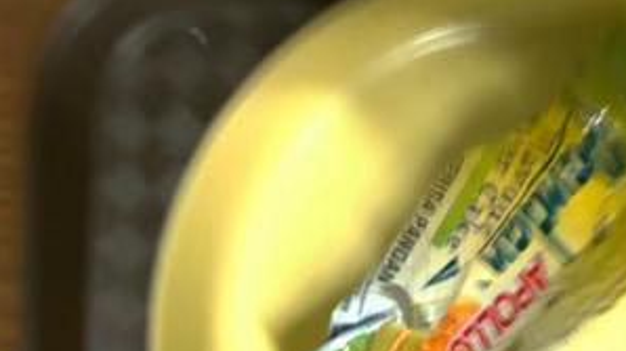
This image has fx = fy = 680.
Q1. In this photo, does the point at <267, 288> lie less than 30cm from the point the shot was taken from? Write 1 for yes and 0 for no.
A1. 1

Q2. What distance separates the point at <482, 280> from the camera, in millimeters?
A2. The estimated depth of the point at <482, 280> from the camera is 142mm.

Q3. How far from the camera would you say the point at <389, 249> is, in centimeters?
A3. From where the picture was taken, the point at <389, 249> is about 14.8cm away.

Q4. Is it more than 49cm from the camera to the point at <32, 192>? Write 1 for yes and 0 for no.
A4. 0

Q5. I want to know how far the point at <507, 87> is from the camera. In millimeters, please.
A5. The point at <507, 87> lies at roughly 147mm from the camera.

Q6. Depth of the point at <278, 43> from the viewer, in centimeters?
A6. The distance from the camera to the point at <278, 43> is 17.7cm.

